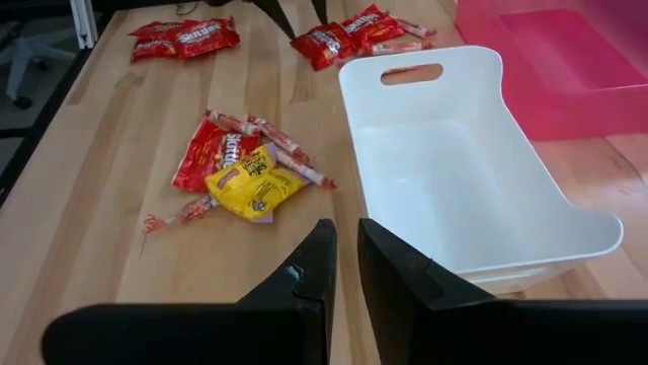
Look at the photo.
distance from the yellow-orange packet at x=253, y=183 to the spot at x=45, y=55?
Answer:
256.9 cm
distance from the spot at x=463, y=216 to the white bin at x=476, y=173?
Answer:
4.8 cm
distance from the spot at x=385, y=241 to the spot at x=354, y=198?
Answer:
21.0 cm
